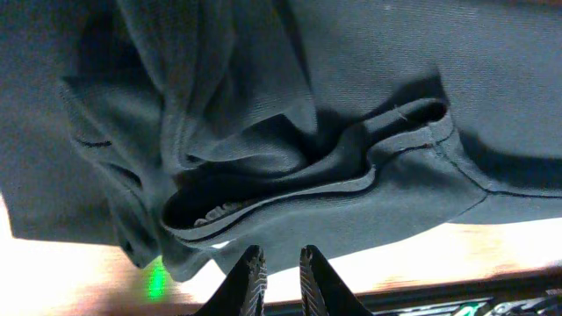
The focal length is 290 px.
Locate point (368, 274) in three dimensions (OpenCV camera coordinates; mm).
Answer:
(89, 121, 297)

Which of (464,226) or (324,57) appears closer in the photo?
(324,57)

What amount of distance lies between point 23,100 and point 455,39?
0.199 m

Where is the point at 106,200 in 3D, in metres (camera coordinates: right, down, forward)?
(-0.101, 0.024, 0.161)

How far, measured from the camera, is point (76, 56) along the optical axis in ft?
0.364

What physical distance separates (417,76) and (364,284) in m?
0.247

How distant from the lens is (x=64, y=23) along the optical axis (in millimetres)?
106

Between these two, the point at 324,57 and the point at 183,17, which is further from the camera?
the point at 324,57

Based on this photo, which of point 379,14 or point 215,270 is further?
point 215,270

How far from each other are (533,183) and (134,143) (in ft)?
0.736

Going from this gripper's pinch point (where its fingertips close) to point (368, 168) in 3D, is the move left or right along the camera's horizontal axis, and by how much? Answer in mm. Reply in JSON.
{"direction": "right", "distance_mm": 43}

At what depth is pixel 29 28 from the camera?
10.6cm

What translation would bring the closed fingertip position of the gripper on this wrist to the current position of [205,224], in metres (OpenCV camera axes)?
(-0.034, -0.004, 0.034)

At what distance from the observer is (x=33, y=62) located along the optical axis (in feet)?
0.371

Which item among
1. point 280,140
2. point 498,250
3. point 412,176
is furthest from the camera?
point 498,250

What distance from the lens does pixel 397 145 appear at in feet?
0.490

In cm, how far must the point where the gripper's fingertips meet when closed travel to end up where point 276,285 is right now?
20.2

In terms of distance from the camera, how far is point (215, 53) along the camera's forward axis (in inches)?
3.82

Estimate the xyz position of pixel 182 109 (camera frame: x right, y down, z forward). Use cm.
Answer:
(-3.4, -1.7, 9.7)

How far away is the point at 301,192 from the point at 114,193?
97 mm

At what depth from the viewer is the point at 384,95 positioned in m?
0.143

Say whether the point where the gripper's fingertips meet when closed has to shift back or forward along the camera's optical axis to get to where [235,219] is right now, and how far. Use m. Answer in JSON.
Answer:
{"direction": "forward", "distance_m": 0.039}

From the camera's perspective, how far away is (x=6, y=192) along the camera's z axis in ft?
0.504

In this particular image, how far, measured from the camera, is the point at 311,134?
0.447 ft

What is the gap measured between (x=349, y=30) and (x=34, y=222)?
0.202m

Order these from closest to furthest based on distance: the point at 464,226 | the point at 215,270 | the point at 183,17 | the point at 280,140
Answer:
1. the point at 183,17
2. the point at 280,140
3. the point at 215,270
4. the point at 464,226
